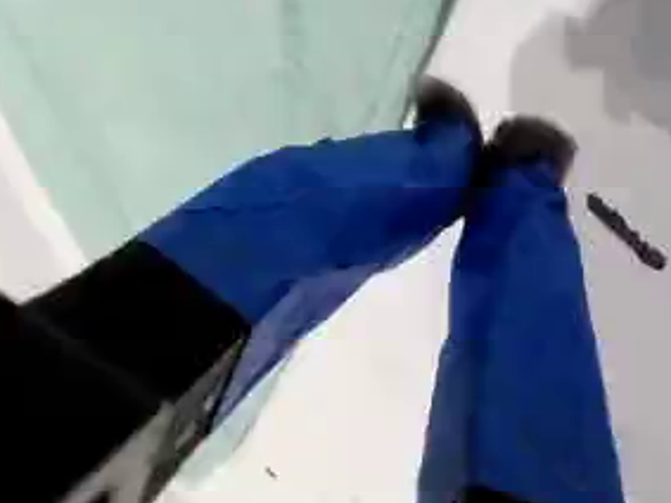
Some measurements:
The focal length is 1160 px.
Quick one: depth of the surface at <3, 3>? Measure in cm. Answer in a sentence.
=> The surface at <3, 3> sits 32.4 cm from the camera.
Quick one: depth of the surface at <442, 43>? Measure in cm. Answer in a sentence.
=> The surface at <442, 43> sits 18.7 cm from the camera.
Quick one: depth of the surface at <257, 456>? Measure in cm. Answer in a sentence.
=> The surface at <257, 456> sits 27.5 cm from the camera.
